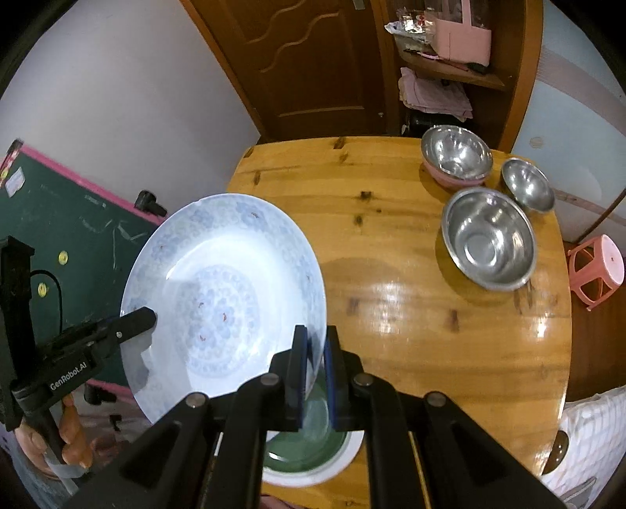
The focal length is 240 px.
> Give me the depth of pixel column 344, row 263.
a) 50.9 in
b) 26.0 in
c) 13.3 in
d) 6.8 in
c
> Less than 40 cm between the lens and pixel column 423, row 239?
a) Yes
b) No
a
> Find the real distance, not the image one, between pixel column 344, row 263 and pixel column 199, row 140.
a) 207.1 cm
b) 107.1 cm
b
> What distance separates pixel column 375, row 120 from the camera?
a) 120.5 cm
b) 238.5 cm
a
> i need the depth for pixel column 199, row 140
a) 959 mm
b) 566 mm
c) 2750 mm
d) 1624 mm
a
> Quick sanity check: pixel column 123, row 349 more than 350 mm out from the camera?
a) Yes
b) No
b
